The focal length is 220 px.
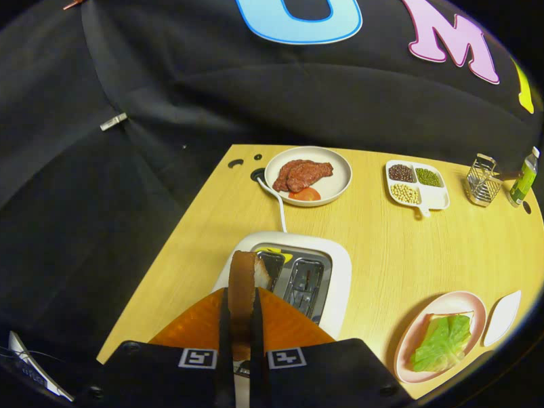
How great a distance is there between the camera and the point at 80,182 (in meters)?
0.507

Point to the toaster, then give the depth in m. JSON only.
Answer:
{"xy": [334, 276], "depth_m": 0.188}

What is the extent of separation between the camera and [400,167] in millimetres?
490

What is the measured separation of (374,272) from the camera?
331 mm

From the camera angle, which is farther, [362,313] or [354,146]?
[354,146]

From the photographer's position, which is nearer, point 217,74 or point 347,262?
point 347,262

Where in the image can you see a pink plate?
(466,303)

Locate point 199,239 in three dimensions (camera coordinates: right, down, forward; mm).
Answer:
(-150, 86, 441)

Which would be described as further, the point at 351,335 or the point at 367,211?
the point at 367,211

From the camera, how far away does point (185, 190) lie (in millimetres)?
918

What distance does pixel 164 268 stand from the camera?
1.303 feet

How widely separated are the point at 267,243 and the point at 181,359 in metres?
0.169

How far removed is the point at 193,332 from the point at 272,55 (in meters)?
0.614

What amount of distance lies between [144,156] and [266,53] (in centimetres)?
62.1

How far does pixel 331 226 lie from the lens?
0.416 metres

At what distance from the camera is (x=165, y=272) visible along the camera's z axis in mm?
391

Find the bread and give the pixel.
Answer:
(242,282)

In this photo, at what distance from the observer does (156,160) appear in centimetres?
78.2

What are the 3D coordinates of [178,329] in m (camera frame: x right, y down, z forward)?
(-0.043, 0.071, 0.085)

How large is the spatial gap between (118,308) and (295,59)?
3.670 feet
